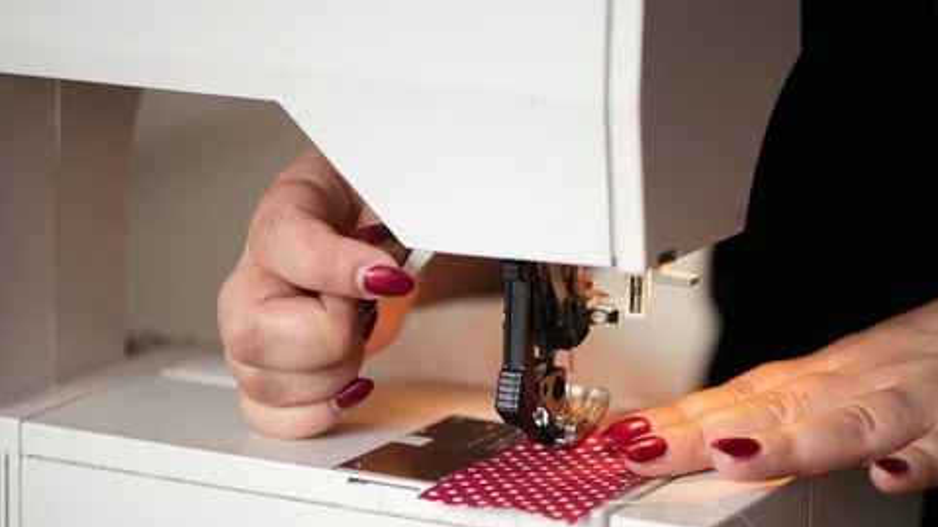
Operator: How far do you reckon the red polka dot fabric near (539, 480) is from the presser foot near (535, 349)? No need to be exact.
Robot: 0.04m
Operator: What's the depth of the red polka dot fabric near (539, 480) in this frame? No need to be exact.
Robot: 0.87m
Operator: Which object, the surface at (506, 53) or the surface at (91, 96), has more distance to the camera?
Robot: the surface at (91, 96)
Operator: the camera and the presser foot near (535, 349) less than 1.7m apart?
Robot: yep
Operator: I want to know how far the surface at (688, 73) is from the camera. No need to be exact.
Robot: 0.81m
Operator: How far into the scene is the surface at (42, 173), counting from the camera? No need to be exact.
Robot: 0.94m
